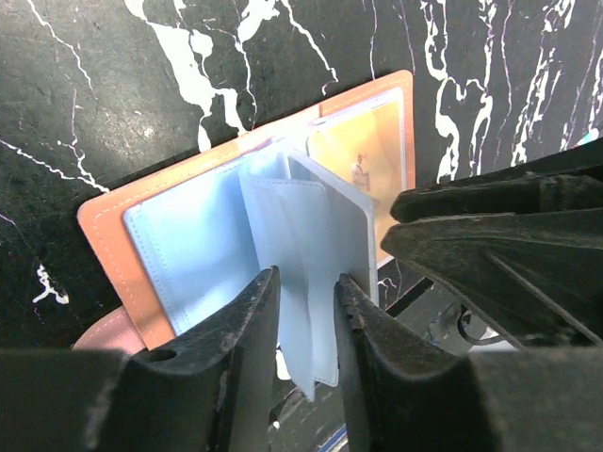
What distance is there between point (440, 144) and point (407, 51)? [centimetres] Digits only.
6.8
Point (445, 134) to point (10, 287), how far? [centimetres] Digits only.
22.6
Estimate the distance that separates point (499, 143) and point (535, 326). [centimetres] Digits only.
19.0
Please report the distance between the lens and point (467, 313). [centimetres] Digits only.
35.3
Which would the camera see as farther away: point (535, 326) or point (499, 143)?
point (499, 143)
Depth of point (407, 51) from the viewer? [centimetres] Digits only.
19.9
Looking at this photo, is point (445, 134) farther from the camera than point (10, 287)? True or false?
True.
How far does point (440, 144) lie from the point of view of this shot? [centimetres] Digits only.
24.6
